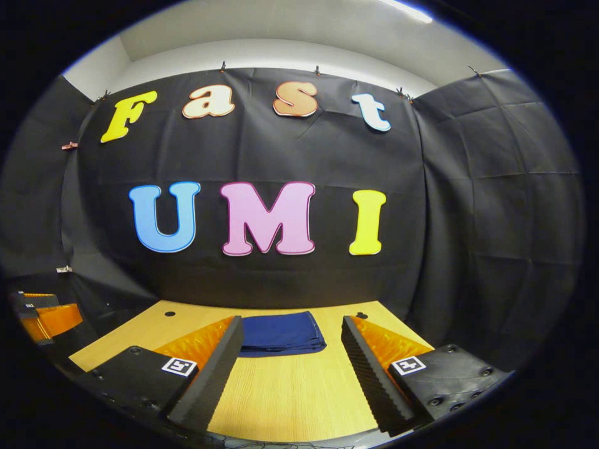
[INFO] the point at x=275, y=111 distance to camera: 726 mm.
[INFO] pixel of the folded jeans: x=280, y=333
